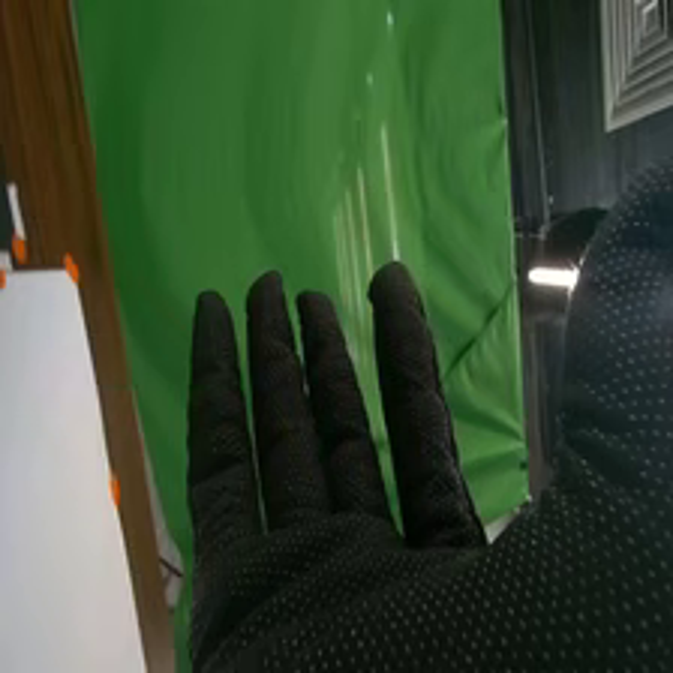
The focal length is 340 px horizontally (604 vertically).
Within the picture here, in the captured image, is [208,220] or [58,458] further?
[208,220]

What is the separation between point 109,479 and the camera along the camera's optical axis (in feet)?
1.190

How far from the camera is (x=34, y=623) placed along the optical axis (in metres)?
0.261

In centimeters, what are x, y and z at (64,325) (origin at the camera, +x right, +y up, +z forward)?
(-26.6, 0.4, 32.5)

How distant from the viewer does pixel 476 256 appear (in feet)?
4.369

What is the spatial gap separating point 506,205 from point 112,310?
1347 mm

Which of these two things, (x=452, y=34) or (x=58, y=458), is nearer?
(x=58, y=458)

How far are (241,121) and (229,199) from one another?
0.539 ft

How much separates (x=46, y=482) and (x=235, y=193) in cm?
103.1

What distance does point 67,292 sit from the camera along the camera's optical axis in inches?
13.19

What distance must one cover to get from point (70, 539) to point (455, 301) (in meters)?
1.253

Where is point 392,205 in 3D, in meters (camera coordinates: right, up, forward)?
(0.203, 0.280, 1.318)

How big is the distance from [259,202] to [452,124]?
2.510ft

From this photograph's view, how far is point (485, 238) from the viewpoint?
133.4 centimetres

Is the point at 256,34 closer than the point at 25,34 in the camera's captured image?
No

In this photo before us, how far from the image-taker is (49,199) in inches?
12.88

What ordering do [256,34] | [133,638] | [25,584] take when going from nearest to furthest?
[25,584] → [133,638] → [256,34]

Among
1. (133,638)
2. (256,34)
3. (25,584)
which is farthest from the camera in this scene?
(256,34)

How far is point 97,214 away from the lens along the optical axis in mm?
400

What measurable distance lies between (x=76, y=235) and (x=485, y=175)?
1.330m

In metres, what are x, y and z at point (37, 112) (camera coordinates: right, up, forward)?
(-0.293, 0.121, 0.327)

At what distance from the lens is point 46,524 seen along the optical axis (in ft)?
0.918

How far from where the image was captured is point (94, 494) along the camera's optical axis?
1.106 feet
